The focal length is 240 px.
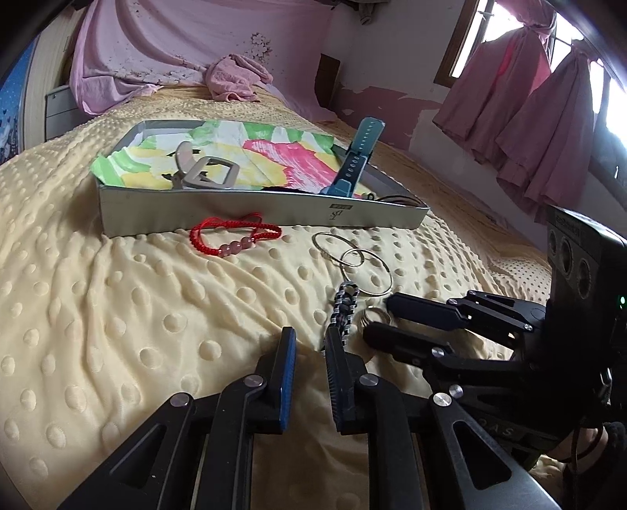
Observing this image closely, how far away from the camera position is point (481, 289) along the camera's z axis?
24.9 centimetres

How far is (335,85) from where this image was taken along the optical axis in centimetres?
143.0

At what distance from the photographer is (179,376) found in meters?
0.085

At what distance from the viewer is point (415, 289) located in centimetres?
18.5

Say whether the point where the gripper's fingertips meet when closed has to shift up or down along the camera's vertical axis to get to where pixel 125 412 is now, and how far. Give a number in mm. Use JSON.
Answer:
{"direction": "down", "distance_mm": 18}

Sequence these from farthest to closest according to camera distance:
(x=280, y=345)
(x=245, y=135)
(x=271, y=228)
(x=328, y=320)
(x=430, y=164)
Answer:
(x=430, y=164) → (x=245, y=135) → (x=271, y=228) → (x=328, y=320) → (x=280, y=345)

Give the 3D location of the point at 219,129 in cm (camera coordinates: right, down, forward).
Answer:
(-13.6, -21.6, 29.8)

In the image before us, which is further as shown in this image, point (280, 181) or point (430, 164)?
point (430, 164)

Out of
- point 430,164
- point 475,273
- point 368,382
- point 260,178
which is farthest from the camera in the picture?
point 430,164

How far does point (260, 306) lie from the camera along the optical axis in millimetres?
125

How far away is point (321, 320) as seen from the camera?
0.446ft

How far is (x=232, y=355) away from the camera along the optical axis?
0.103 metres

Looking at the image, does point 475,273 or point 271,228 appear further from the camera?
point 475,273

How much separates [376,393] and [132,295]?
0.114m

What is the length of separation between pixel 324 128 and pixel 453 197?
75.4 cm

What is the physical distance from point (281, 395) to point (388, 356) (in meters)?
0.083

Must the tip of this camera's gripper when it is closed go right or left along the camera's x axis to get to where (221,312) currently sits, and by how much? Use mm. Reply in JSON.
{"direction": "left", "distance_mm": 43}

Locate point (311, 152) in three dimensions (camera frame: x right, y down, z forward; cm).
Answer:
(0.3, -20.7, 37.8)

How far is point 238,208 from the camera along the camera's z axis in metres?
0.152

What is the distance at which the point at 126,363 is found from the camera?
73 millimetres

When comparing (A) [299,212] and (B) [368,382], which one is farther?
(A) [299,212]

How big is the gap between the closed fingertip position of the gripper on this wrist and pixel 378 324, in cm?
4.0

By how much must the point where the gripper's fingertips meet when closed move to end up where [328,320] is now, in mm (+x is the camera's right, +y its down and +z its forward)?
(11, -8, 8)

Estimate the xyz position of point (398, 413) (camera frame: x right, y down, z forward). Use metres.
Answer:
(0.027, 0.042, 0.060)

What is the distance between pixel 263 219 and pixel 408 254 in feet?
0.460

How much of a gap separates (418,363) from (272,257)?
0.350 feet

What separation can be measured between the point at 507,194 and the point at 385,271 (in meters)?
0.985
